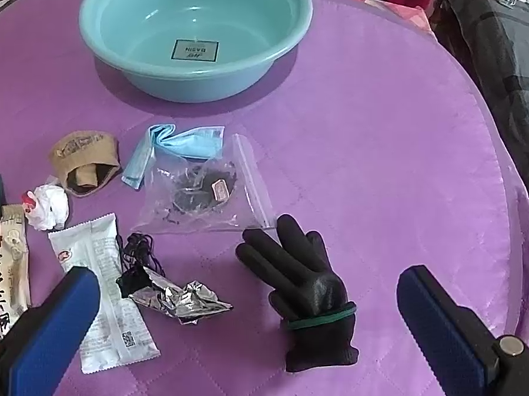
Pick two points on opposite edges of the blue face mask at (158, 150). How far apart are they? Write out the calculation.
Physical size: about 10.3 cm
Opposite edges: (125, 165), (217, 126)
Apparent size = sqrt((217 - 125)^2 + (165 - 126)^2) = 100 px
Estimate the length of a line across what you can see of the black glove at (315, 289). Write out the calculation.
Physical size: about 6.1 cm
Opposite edges: (273, 308), (340, 279)
Apparent size = sqrt((340 - 273)^2 + (308 - 279)^2) = 73 px
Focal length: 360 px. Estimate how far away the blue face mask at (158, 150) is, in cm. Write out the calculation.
Depth = focal length * physical size / apparent size = 360 * 10.3 / 100 = 37.1 cm
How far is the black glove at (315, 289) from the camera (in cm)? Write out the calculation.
Depth = focal length * physical size / apparent size = 360 * 6.1 / 73 = 30.1 cm
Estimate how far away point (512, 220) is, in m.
0.35
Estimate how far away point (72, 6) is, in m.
0.49
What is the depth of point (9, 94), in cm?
40.3
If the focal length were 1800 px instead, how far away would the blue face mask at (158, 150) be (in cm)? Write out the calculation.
Depth = focal length * physical size / apparent size = 1800 * 10.3 / 100 = 185.4 cm
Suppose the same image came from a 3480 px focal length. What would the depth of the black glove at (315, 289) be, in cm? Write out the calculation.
Depth = focal length * physical size / apparent size = 3480 * 6.1 / 73 = 290.8 cm
